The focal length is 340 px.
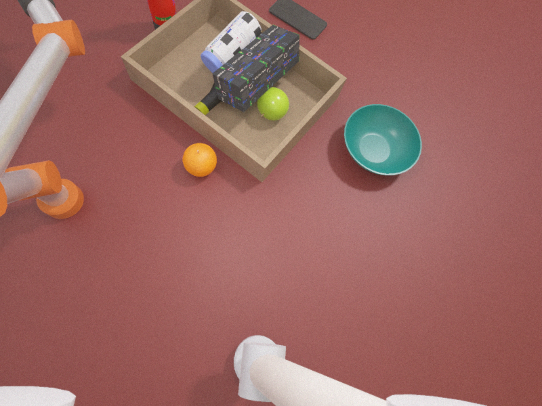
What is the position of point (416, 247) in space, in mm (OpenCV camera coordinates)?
(317, 97, 740)

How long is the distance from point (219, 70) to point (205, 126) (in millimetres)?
118

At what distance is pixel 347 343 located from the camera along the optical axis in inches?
26.05

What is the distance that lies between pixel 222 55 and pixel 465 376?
0.812 meters

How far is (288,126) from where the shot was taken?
0.801 metres

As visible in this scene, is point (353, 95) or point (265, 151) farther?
point (353, 95)

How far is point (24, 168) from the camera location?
565mm

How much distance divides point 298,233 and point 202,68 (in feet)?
1.534

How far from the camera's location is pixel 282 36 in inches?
28.74

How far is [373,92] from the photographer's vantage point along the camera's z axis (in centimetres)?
86.3

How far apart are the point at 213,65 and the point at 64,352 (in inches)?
24.57

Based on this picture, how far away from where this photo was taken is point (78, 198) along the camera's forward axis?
669 millimetres

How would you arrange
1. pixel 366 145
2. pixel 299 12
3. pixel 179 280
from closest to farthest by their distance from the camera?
pixel 179 280
pixel 366 145
pixel 299 12

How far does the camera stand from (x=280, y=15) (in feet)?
2.961

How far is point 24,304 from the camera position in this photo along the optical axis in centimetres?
62.5

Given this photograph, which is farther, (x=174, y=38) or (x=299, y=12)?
(x=299, y=12)

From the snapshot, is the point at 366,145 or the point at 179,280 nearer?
the point at 179,280

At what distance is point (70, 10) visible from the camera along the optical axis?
847mm

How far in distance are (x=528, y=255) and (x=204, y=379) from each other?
2.436 feet

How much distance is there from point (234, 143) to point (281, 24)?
42.3 centimetres

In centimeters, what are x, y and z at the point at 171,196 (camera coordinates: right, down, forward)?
(-21.2, -1.4, 72.0)

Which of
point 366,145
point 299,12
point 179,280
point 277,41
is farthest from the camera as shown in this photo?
point 299,12

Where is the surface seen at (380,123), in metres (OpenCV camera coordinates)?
(0.263, -0.191, 0.814)
